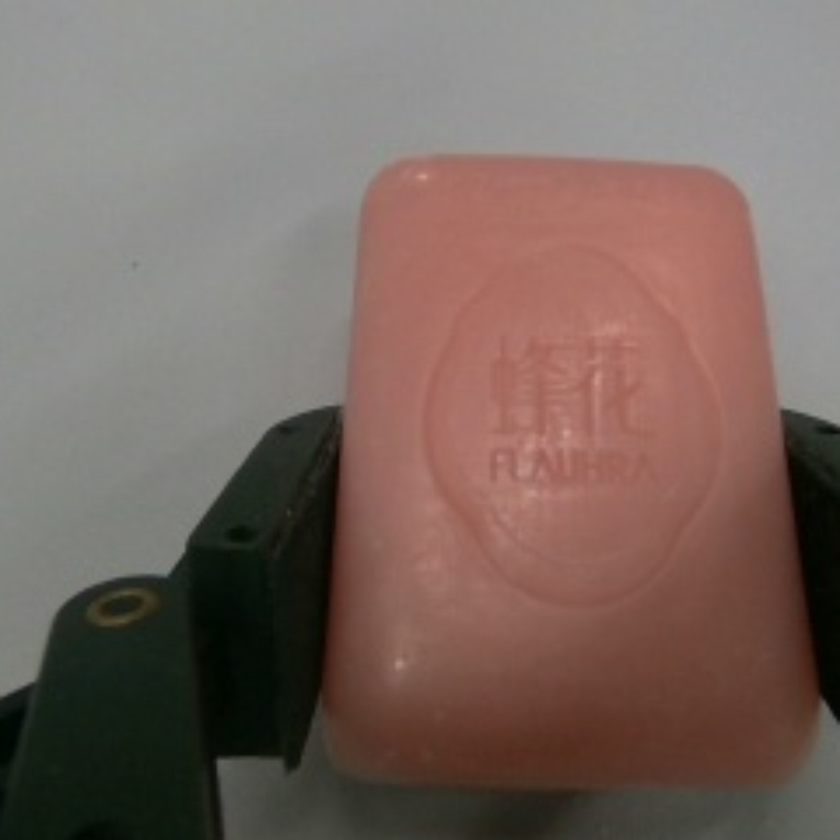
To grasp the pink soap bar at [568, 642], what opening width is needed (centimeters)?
Just about 4.4 cm.
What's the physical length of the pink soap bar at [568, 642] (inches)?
It's 2.5 in long.
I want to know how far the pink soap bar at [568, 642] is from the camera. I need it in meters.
It's 0.068 m away.
